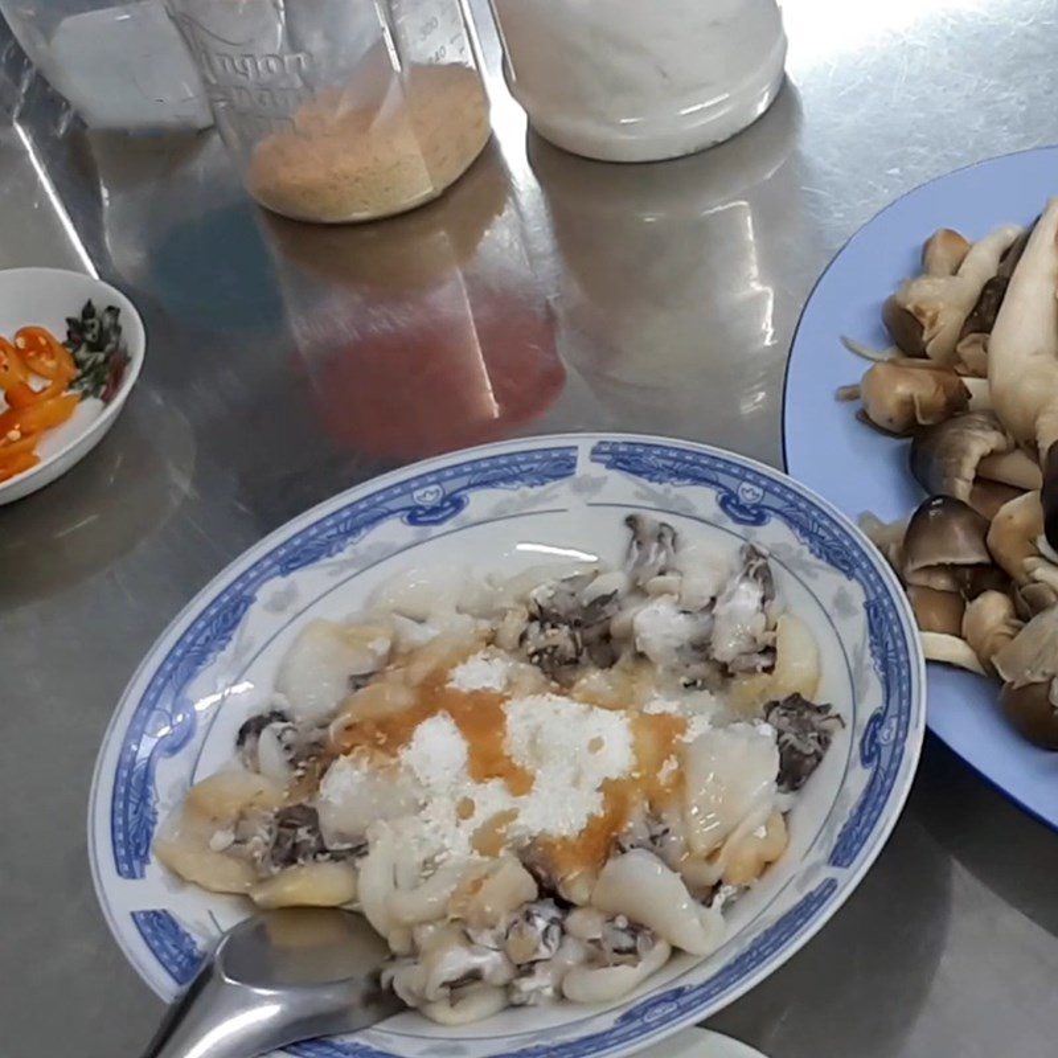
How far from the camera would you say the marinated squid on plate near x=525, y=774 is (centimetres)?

54.7 centimetres

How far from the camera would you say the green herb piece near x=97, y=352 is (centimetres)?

75.3 centimetres

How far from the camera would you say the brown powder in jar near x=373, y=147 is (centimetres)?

76.5 centimetres

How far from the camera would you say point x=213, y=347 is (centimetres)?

78.0 centimetres

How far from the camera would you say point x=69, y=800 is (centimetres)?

63.9 centimetres

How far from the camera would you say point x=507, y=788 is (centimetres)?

54.6 centimetres

